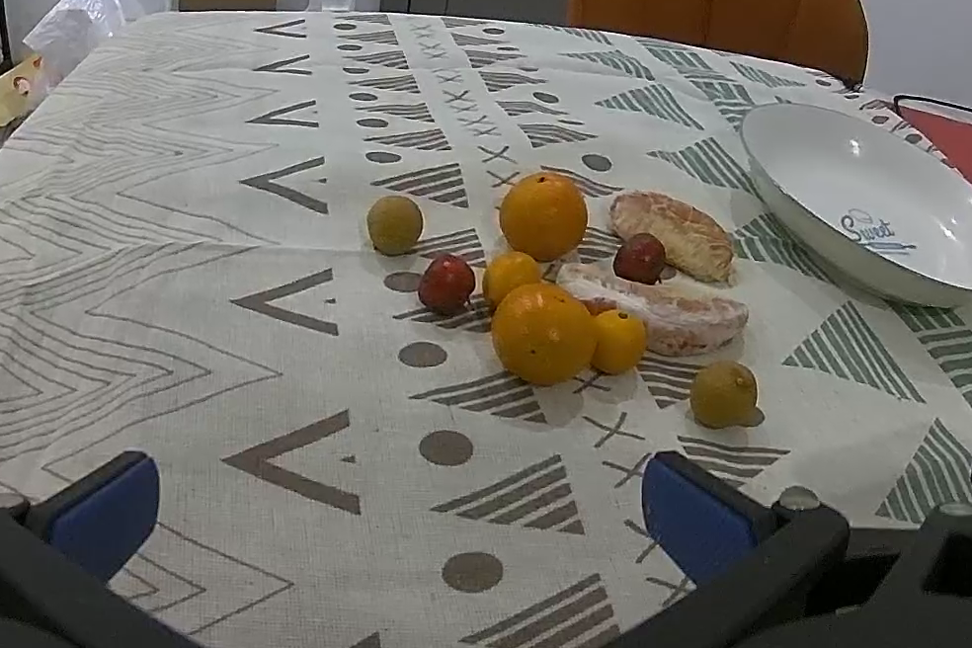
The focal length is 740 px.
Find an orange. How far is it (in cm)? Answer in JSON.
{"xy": [545, 339], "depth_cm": 26.1}
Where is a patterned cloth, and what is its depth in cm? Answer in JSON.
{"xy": [161, 272], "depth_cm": 30.5}
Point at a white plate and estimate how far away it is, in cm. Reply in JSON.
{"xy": [868, 201], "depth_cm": 41.9}
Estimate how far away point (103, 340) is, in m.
0.270
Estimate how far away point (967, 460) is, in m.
0.249
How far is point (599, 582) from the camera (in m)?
0.207
